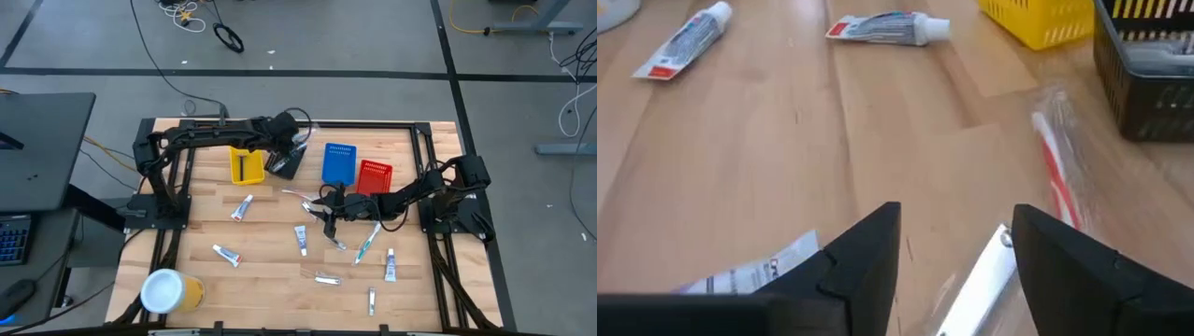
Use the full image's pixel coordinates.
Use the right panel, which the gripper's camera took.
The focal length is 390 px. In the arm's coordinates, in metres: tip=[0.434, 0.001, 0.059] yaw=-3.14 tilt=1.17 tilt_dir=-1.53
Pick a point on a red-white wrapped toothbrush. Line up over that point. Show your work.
Red-white wrapped toothbrush: at (1057, 173)
Going straight down, the gripper lands at: (964, 317)
Gap right in the picture ≈ 0.055 m
Gap up in the picture ≈ 0.080 m
Picture right, in the arm's axes = (cos(yaw), sin(yaw)) = (cos(-3.14), sin(-3.14)) = (-1.000, -0.002)
Picture up, in the arm's axes = (-sin(yaw), cos(yaw)) = (0.002, -1.000)
Move = gap right × picture right + gap up × picture up = 0.055 × (-1.000, -0.002) + 0.080 × (0.002, -1.000) = (-0.055, -0.080) m
Target = tip + move = (0.434, 0.001) + (-0.055, -0.080) = (0.379, -0.079) m
Length of the move = √((-0.055)² + (-0.080)²) = 0.097 m
Lined up to begin with (within 0.02 m)? 0.097 ≥ 0.02, so no
